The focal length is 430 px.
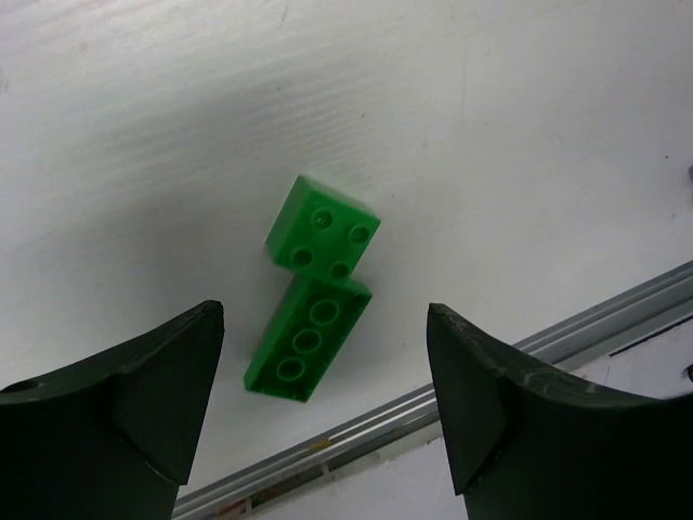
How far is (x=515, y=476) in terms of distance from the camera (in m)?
0.074

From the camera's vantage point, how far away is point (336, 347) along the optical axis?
194mm

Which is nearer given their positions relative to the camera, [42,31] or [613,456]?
[613,456]

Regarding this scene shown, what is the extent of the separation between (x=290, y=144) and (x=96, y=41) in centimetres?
6.7

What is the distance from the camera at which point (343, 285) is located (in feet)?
0.571

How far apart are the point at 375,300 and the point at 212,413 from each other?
0.096 m

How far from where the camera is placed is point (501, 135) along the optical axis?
0.597 ft

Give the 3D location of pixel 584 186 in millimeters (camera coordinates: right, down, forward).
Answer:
(122, -38, 209)

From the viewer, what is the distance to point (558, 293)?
0.783ft

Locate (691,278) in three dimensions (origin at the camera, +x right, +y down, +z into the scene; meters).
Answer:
(0.230, 0.010, 0.274)

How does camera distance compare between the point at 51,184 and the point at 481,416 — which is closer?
the point at 481,416

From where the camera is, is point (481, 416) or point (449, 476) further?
point (449, 476)

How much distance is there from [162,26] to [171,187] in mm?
51

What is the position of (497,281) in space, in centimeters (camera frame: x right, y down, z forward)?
(8.3, 0.9, 22.0)

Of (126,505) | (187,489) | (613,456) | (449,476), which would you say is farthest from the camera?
(449,476)

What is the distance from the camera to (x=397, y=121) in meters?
0.165

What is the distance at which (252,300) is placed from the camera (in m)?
0.183

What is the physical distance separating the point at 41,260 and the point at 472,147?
0.566 feet

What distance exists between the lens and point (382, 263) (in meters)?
0.194

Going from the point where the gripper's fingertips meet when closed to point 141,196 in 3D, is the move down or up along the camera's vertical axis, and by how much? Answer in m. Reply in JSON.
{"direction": "up", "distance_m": 0.041}

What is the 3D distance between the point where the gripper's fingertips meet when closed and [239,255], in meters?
0.046

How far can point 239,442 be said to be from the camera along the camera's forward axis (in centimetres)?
21.9

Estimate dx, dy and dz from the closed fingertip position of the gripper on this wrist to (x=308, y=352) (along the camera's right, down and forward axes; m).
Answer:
(-0.008, 0.023, 0.040)

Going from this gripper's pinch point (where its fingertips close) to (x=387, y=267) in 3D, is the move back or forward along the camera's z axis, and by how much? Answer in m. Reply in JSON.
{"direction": "forward", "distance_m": 0.046}

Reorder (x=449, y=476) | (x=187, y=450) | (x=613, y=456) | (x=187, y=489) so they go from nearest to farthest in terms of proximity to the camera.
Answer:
1. (x=613, y=456)
2. (x=187, y=450)
3. (x=187, y=489)
4. (x=449, y=476)

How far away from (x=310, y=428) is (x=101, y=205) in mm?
153

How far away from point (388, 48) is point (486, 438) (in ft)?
0.430
